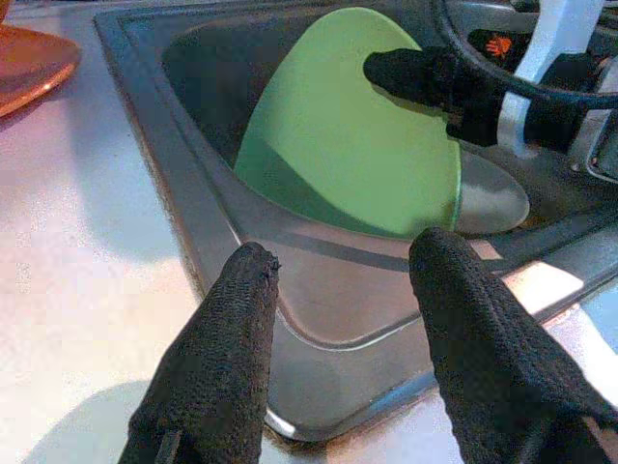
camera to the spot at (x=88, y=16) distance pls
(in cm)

34.7

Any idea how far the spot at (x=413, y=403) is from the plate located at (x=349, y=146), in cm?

22.7

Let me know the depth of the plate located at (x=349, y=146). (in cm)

30.7

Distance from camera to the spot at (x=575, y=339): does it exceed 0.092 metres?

Yes.

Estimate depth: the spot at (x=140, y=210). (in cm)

16.9

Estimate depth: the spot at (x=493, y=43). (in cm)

19.8

